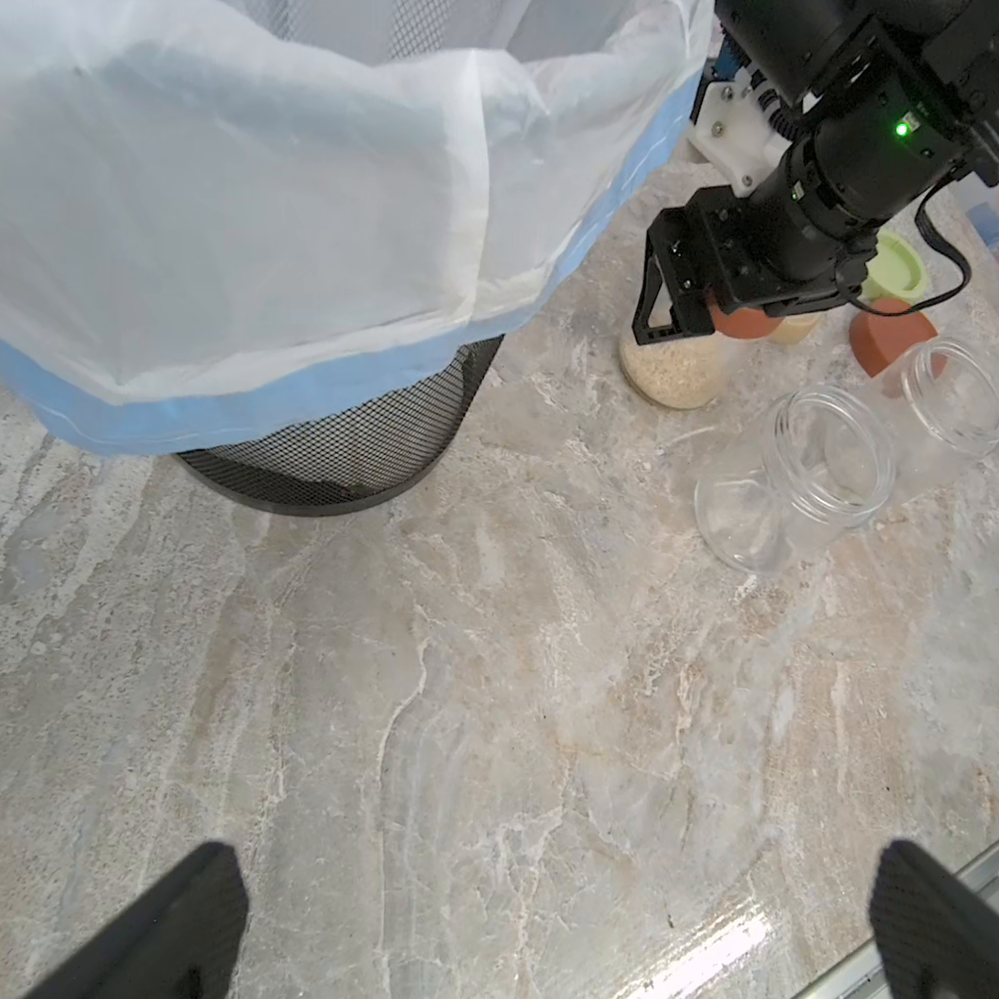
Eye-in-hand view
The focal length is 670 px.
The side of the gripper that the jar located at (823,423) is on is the right.
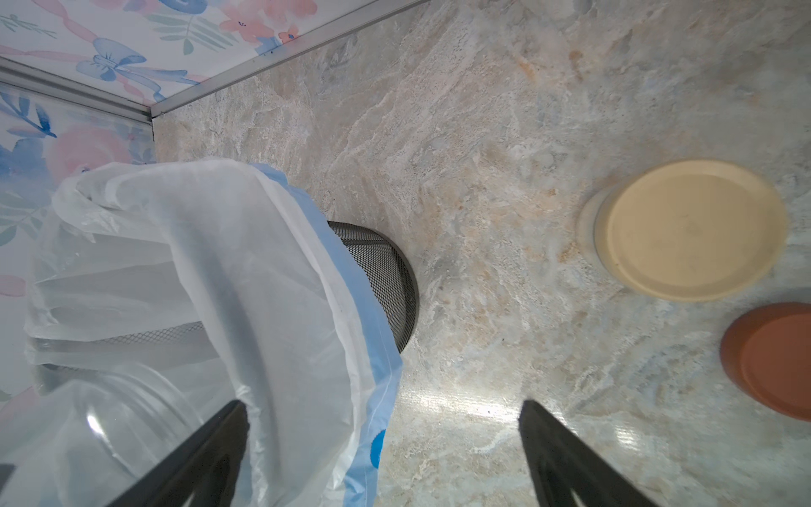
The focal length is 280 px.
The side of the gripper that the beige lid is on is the right.
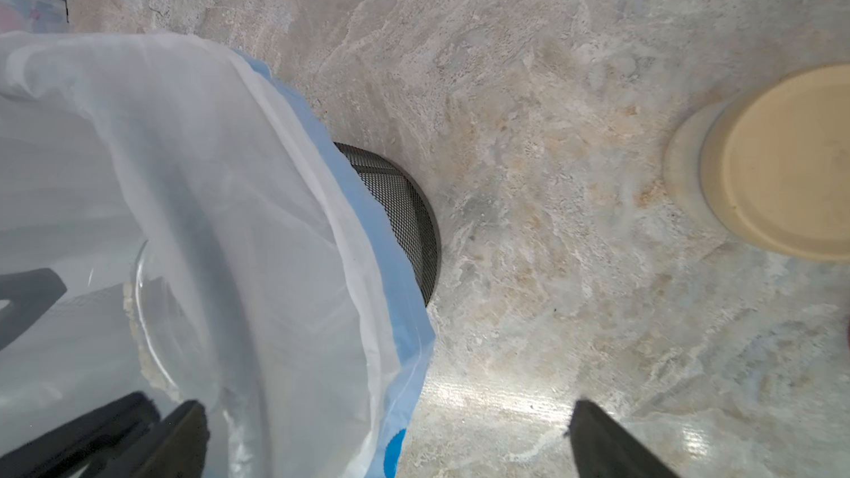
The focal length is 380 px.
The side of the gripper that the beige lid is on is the right.
